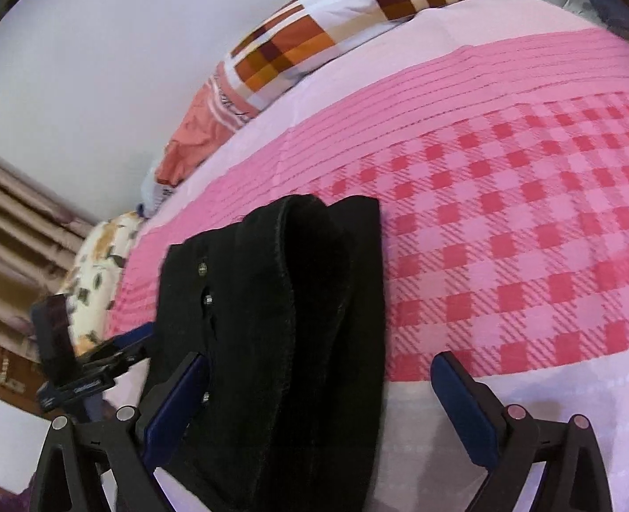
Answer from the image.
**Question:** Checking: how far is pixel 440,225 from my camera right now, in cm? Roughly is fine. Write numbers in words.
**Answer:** fourteen centimetres

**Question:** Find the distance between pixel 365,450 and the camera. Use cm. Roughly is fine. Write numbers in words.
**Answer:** ten centimetres

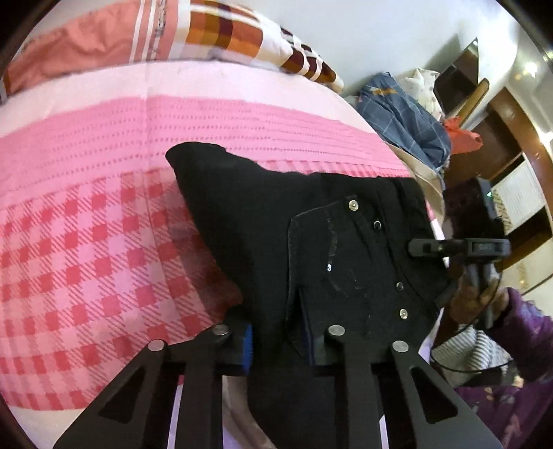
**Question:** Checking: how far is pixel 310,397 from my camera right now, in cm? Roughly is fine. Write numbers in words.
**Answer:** ten centimetres

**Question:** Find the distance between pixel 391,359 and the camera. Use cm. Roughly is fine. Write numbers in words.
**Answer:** six centimetres

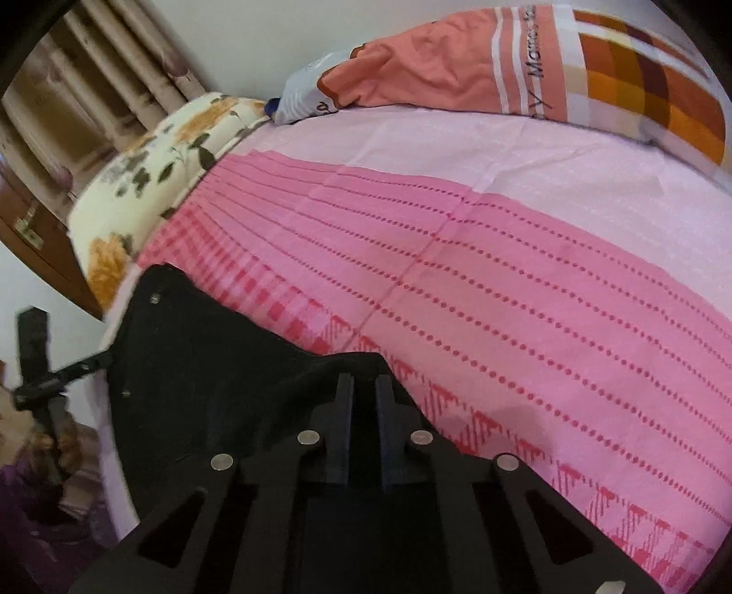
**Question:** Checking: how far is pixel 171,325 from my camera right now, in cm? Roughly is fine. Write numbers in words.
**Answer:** eighteen centimetres

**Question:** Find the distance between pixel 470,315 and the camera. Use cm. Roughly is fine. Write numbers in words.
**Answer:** fourteen centimetres

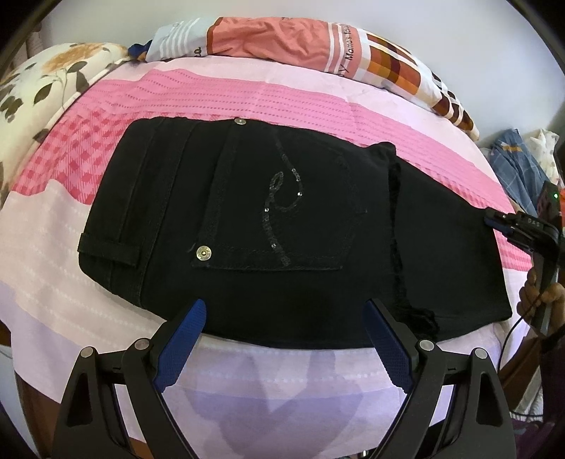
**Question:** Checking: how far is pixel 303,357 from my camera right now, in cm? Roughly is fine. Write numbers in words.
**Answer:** fourteen centimetres

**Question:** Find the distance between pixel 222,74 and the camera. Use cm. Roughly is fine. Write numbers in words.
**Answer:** thirty-one centimetres

